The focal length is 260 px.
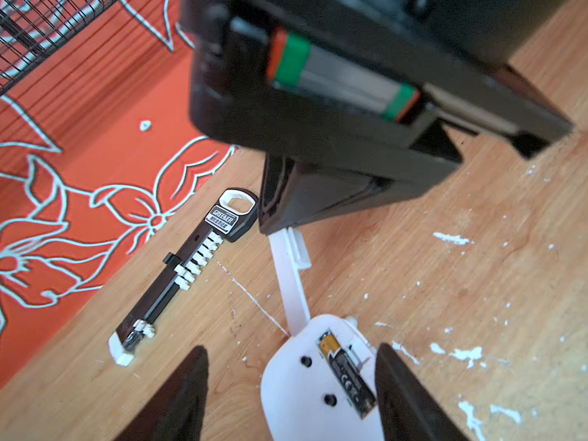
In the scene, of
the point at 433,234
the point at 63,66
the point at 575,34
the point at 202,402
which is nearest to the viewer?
the point at 202,402

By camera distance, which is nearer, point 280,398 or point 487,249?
point 280,398

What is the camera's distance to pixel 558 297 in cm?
18.4

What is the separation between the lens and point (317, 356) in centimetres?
20.3

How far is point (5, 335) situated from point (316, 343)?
57.8cm

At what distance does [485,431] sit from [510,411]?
0.019 metres

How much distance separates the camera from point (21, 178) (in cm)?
38.5

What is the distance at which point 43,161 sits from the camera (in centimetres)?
39.1

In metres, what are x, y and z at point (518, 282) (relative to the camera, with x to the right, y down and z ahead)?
(0.168, 0.043, 0.199)

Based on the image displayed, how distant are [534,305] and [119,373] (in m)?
0.452

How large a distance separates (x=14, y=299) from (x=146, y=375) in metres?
0.318

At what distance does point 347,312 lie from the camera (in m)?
0.248

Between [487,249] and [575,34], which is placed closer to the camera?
[487,249]

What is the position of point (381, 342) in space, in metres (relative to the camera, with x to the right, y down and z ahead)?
(0.072, 0.094, 0.221)

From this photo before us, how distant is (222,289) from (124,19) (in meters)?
0.402

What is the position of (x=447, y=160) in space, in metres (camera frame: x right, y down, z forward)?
(0.039, -0.014, 0.067)

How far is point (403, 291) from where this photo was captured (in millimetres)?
234

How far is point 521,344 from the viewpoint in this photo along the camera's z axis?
0.592ft

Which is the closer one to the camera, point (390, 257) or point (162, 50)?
point (390, 257)

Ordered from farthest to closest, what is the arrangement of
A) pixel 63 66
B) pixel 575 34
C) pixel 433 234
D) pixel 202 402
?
pixel 63 66 > pixel 575 34 > pixel 433 234 > pixel 202 402

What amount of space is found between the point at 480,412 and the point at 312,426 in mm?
109

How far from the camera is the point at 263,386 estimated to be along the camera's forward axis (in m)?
0.210

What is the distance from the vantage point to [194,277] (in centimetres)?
37.6
